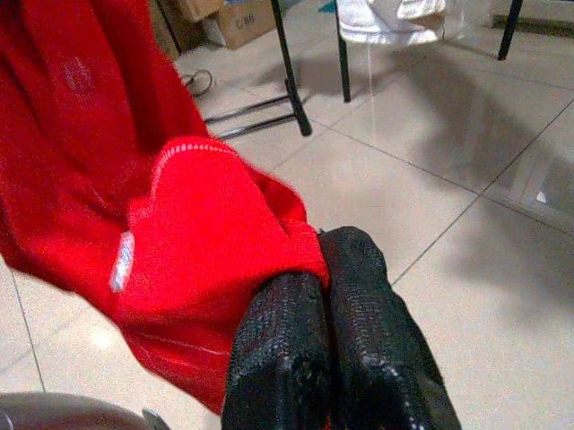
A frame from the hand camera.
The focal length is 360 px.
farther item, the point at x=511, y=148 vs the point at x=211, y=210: The point at x=511, y=148
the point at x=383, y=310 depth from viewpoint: 0.06 meters
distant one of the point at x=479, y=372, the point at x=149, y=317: The point at x=479, y=372
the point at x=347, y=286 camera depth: 0.07 meters
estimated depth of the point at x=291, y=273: 0.07 meters
